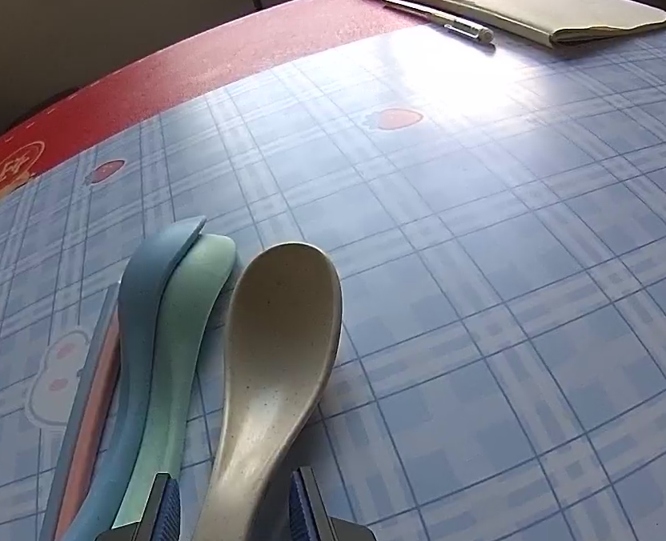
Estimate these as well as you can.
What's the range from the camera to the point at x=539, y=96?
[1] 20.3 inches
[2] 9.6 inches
[2]
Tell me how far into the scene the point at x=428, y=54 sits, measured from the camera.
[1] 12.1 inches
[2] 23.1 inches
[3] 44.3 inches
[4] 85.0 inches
[1]
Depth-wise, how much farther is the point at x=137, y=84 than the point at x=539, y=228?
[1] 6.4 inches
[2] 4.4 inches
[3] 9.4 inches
[3]
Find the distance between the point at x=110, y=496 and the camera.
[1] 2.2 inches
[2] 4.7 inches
[2]
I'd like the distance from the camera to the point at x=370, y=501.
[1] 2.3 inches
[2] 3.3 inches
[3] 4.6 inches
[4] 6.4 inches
[3]
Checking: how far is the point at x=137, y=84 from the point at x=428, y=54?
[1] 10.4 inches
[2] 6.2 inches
[1]
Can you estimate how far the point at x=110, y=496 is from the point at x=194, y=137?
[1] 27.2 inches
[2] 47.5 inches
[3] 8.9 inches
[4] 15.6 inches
[3]
